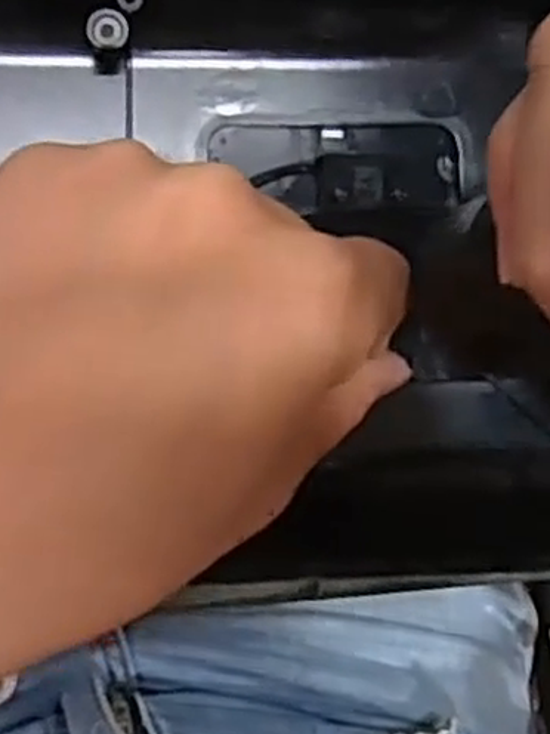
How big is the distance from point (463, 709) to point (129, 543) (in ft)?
1.04

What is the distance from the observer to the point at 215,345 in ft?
0.54

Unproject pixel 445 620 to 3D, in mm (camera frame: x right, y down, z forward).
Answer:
(73, 108, 483)

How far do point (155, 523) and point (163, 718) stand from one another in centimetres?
25.2

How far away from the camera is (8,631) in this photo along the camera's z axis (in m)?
0.17

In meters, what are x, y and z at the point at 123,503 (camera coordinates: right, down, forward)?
(-0.024, 0.021, 0.170)

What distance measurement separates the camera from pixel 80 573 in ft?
0.57

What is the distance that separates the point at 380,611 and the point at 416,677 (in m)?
0.03

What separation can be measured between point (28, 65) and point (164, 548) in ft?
0.42

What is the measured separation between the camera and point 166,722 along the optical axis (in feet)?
1.31

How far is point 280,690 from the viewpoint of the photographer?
43.9 cm

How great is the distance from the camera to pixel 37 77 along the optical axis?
241mm

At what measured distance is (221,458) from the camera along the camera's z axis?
17.0cm

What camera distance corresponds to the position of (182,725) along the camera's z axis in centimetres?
40.2

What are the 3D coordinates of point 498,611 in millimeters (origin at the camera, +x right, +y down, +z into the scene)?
(101, 109, 507)

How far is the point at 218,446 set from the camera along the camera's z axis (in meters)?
0.17

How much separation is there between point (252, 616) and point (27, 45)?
291 millimetres

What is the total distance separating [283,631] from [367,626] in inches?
1.47
